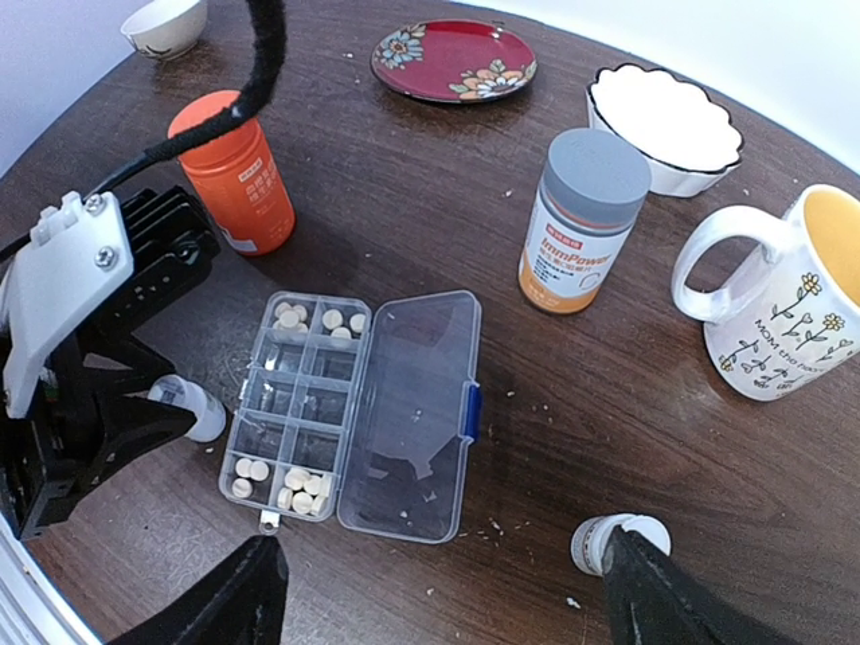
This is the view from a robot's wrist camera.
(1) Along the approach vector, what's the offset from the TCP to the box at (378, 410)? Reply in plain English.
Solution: 0.141 m forward.
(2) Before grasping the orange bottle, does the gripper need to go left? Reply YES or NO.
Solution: YES
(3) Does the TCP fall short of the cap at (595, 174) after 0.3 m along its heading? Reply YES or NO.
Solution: NO
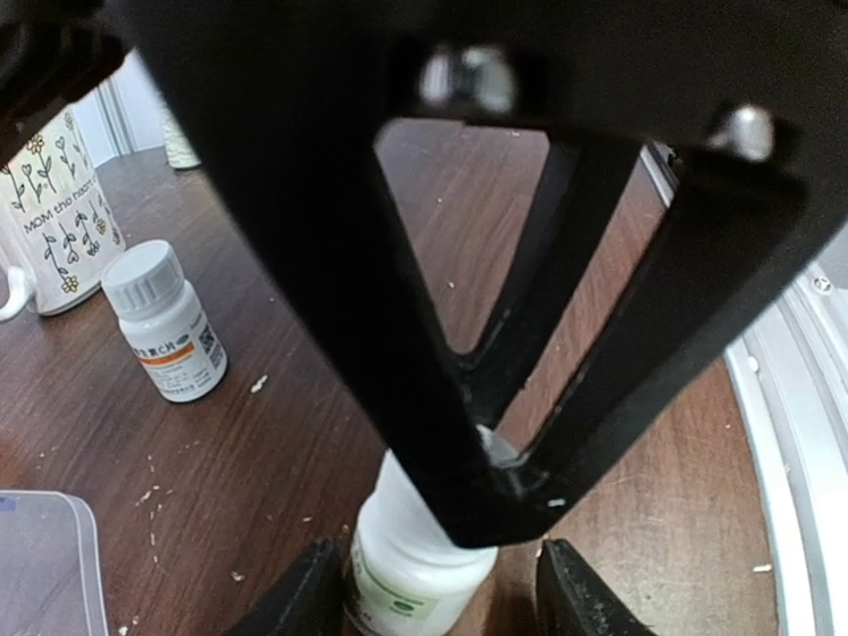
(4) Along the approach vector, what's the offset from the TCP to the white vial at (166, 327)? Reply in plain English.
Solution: 0.062 m forward.
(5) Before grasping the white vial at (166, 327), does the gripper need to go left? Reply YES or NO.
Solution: YES
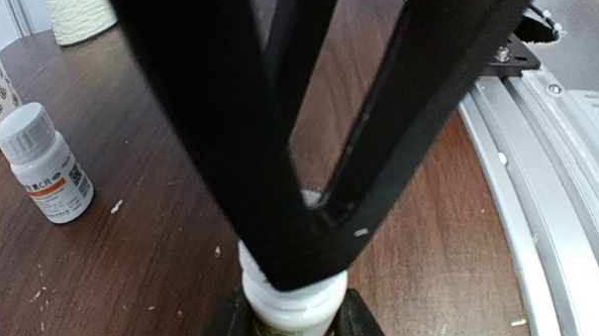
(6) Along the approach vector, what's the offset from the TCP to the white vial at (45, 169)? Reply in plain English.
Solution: 0.047 m forward.
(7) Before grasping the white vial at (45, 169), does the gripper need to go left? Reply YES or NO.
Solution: YES
